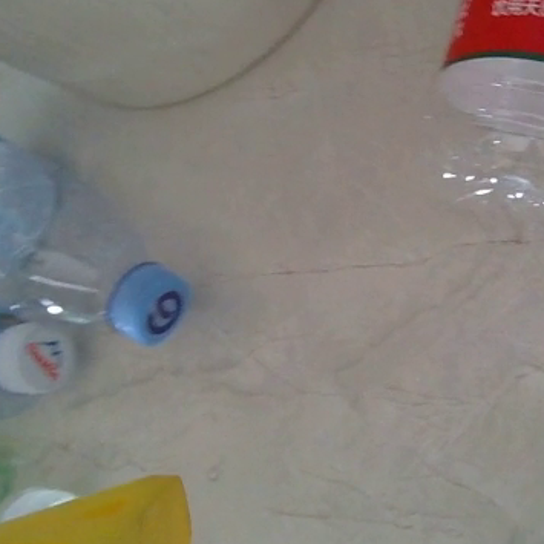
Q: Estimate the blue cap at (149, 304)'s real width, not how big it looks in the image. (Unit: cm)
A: 2.9
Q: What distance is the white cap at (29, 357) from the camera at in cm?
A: 26.0
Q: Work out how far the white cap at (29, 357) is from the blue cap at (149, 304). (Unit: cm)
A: 7.2
